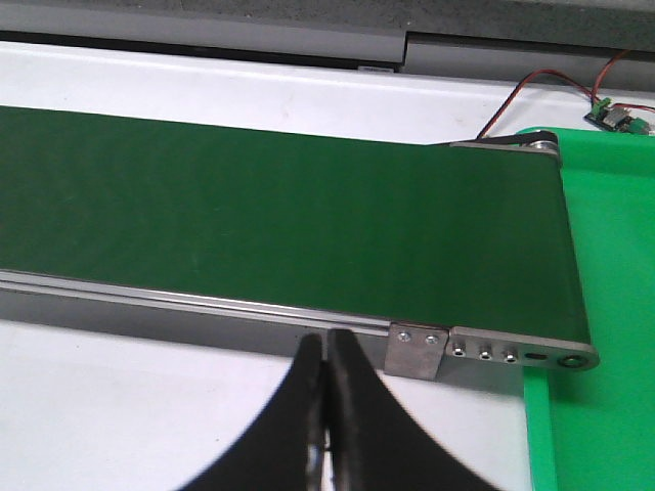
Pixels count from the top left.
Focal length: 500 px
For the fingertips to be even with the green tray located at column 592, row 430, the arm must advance 15.0 cm.
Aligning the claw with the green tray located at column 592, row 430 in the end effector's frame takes 15.8 cm to the right and 14.9 cm down.
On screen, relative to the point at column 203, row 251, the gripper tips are lower.
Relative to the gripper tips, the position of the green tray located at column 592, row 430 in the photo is lower.
